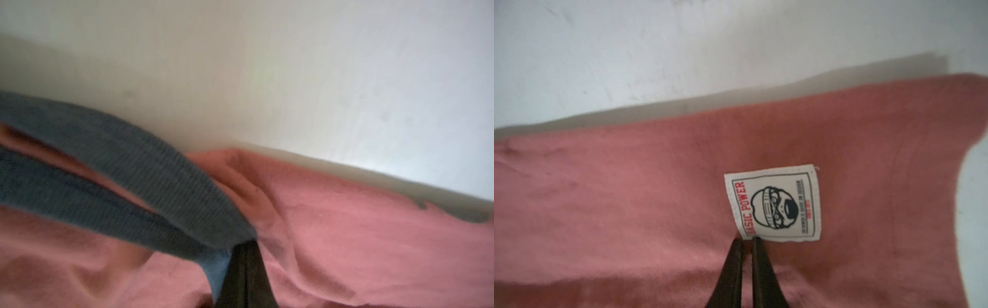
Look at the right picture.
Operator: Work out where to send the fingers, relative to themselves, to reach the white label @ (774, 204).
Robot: Right by 1.6 cm, up by 2.7 cm, forward by 0.3 cm.
